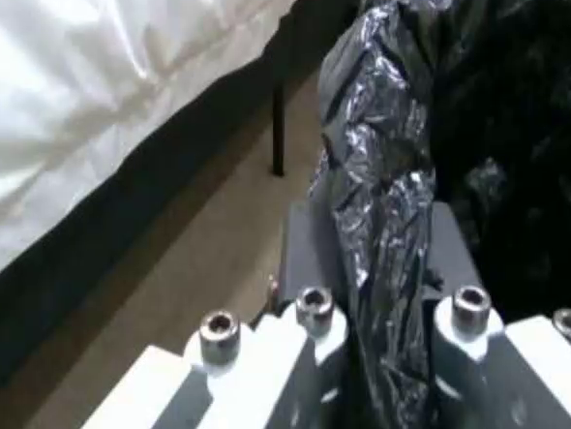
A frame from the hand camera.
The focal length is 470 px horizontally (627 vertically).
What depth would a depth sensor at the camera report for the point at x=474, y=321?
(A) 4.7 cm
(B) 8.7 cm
(B)
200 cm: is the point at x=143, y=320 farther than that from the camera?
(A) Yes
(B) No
(B)
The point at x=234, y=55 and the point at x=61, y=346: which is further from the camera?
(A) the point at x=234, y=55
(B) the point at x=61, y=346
(B)
